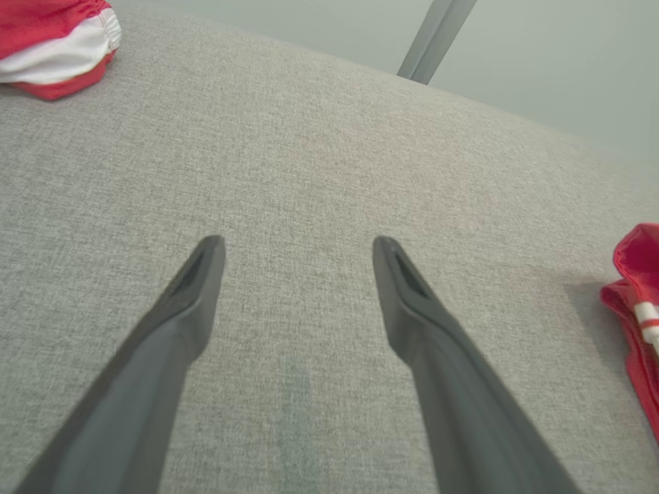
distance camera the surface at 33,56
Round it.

around 16 centimetres

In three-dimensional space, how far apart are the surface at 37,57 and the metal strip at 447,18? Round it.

around 66 centimetres

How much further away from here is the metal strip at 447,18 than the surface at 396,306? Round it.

around 55 centimetres

